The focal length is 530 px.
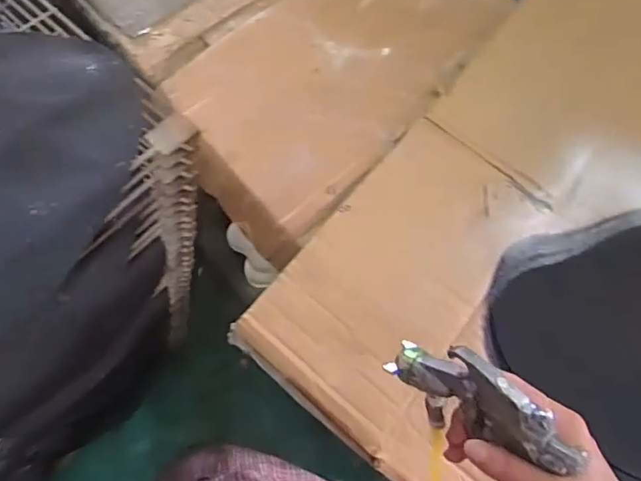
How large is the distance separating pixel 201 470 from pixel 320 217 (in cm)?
39.1

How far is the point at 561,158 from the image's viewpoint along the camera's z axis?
2.797 feet

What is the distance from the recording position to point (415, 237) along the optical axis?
80.7 centimetres

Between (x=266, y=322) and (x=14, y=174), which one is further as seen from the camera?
(x=266, y=322)

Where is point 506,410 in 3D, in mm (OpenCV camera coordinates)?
(122, 114, 399)

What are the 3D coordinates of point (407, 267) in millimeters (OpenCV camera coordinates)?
(118, 36, 794)

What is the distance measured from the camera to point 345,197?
81.2 centimetres

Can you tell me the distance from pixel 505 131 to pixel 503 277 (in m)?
0.25

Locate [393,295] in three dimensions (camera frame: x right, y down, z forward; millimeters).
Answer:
(97, 75, 783)

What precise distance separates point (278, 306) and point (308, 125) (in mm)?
313

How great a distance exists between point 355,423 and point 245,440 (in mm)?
593

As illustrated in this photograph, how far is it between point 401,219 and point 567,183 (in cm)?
25.0

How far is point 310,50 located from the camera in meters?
0.90

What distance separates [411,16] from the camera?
929 millimetres

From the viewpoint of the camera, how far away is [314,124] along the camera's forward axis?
34.66 inches

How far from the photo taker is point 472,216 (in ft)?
2.73

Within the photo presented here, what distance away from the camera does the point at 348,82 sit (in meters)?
0.90

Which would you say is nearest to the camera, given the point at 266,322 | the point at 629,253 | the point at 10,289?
the point at 10,289

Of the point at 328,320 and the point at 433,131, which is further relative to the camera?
the point at 433,131

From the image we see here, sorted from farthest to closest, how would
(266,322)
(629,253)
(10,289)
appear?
1. (629,253)
2. (266,322)
3. (10,289)

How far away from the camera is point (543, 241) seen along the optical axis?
33.37 inches

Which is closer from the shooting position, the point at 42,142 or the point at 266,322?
the point at 42,142

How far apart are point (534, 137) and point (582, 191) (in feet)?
0.34
